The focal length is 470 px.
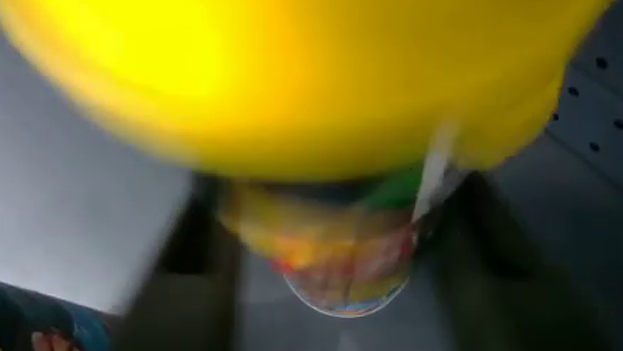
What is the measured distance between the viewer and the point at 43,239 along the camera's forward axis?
246 millimetres

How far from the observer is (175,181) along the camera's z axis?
0.258 m

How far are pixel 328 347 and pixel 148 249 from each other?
0.103 m

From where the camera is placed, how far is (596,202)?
0.806ft

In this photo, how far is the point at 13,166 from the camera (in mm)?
265

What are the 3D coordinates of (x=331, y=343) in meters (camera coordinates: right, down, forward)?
(0.009, 0.078, 0.223)

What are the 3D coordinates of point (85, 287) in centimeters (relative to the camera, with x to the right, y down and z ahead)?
(-11.5, 5.7, 23.6)

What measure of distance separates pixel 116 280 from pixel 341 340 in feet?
0.380

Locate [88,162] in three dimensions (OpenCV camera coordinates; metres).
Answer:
(-0.129, -0.007, 0.265)

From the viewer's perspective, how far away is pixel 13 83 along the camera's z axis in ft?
0.947

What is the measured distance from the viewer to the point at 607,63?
20.6 centimetres

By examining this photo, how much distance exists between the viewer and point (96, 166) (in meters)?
0.264

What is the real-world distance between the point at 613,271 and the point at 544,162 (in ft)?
0.199

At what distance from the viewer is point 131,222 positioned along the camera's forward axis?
0.818 ft

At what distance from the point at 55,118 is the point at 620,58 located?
0.297 meters

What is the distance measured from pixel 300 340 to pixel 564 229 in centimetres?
14.2

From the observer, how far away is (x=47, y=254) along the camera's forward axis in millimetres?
243
